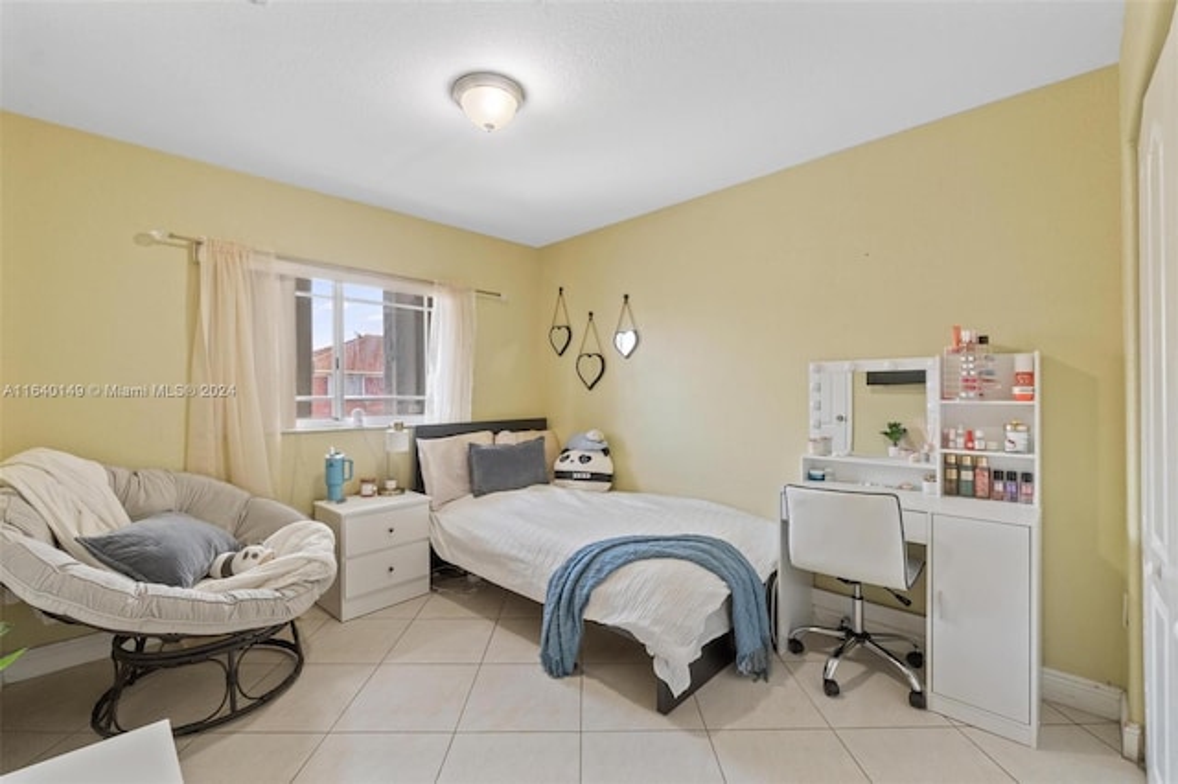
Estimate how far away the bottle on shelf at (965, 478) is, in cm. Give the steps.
Opposite edges: (966, 455), (965, 497)
Physical size ≈ 19.2 cm
Size in the image = √((966 - 965)² + (497 - 455)²) = 42 px
Focal length ≈ 510 px
Distance = focal length × physical size / size in the image = 510 × 19.2 / 42 = 233.1 cm
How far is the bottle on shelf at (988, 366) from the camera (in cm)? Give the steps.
Opposite edges: (984, 334), (989, 399)
Physical size ≈ 29.2 cm
Size in the image = √((989 - 984)² + (399 - 334)²) = 65 px
Distance = focal length × physical size / size in the image = 510 × 29.2 / 65 = 229.1 cm
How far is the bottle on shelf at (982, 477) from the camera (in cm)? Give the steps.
Opposite edges: (982, 455), (982, 498)
Physical size ≈ 19.3 cm
Size in the image = 498 - 455 = 43 px
Distance = focal length × physical size / size in the image = 510 × 19.3 / 43 = 228.9 cm
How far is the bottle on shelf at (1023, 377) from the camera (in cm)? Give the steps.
Opposite edges: (1023, 352), (1023, 401)
Physical size ≈ 20.5 cm
Size in the image = 401 - 352 = 49 px
Distance = focal length × physical size / size in the image = 510 × 20.5 / 49 = 213.4 cm
